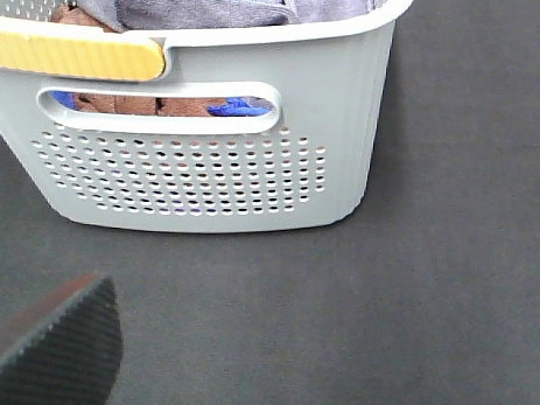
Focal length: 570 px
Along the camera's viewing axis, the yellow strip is 10.2 inches out.
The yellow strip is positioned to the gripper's left.
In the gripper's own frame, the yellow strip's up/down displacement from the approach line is 1.0 inches up.
